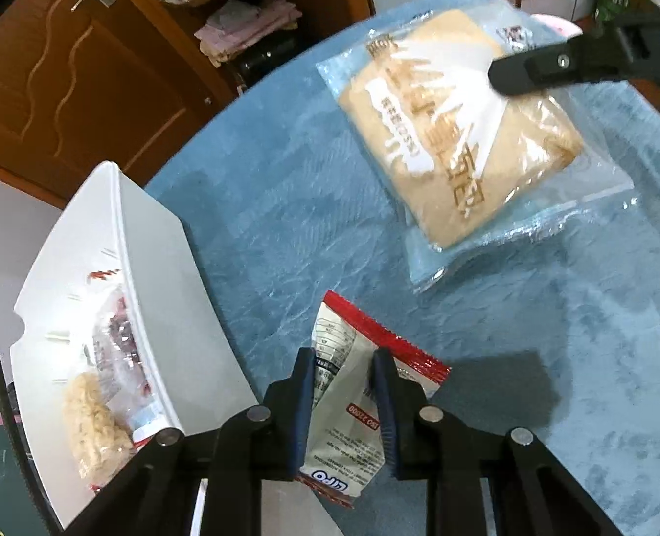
### depth of pixel (559, 159)
Report lengths in inches.
Roughly 4.5 inches.

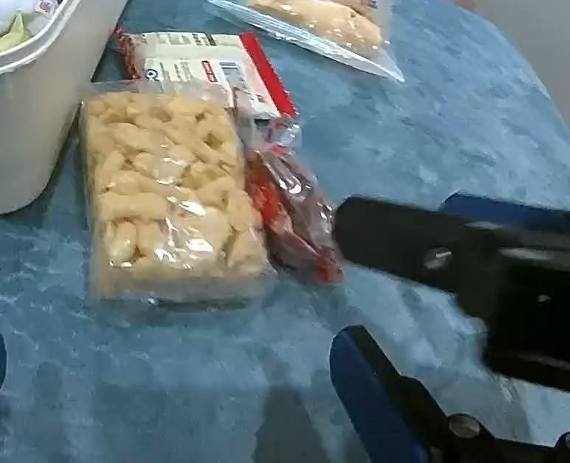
### depth of pixel (256, 106)
Report lengths in inches.
Roughly 8.5 inches.

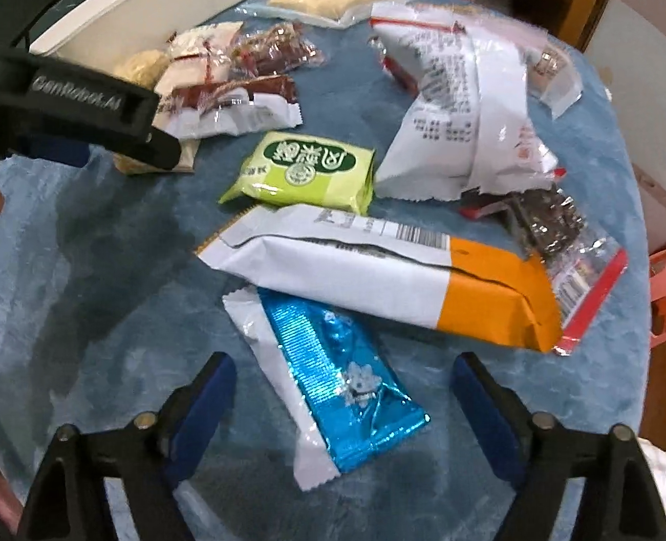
### depth of pixel (400, 401)
Report lengths in inches.
Roughly 3.9 inches.

